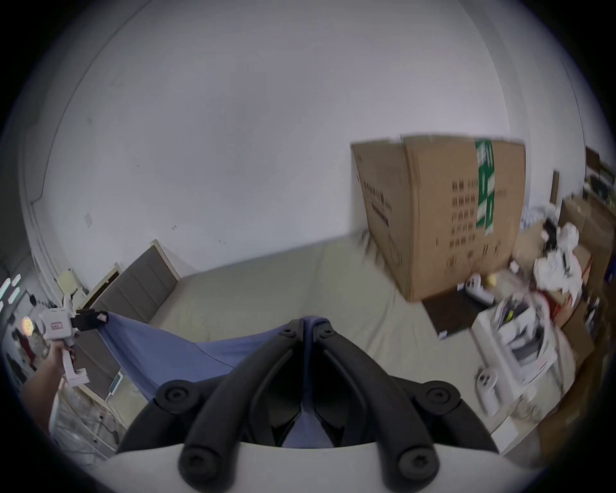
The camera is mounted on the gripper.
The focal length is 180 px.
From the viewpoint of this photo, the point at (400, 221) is 19.9 inches away.
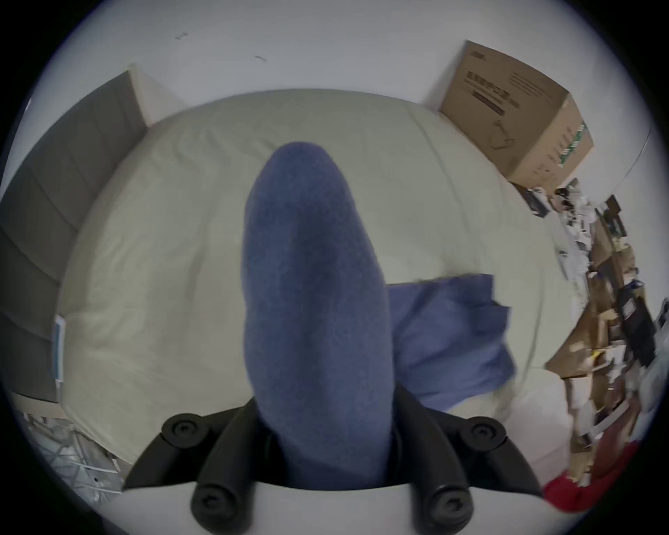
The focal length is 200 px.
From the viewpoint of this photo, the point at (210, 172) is 13.1 inches away.
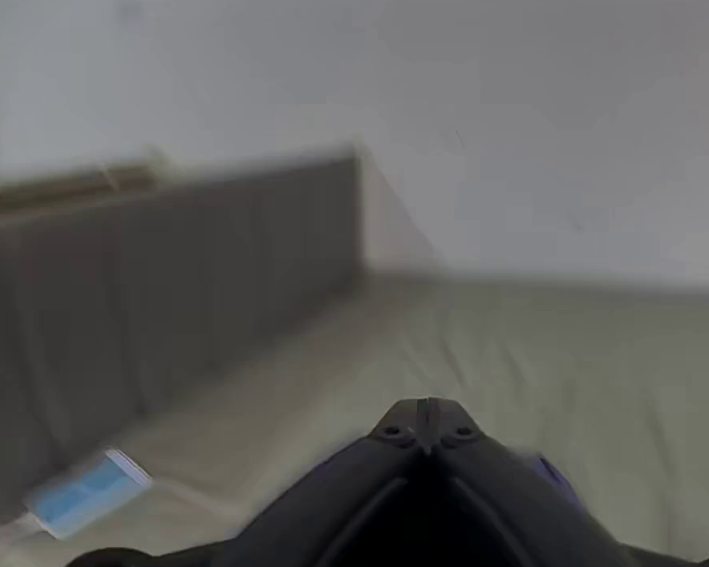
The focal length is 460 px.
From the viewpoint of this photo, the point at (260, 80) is 53.5 inches away.
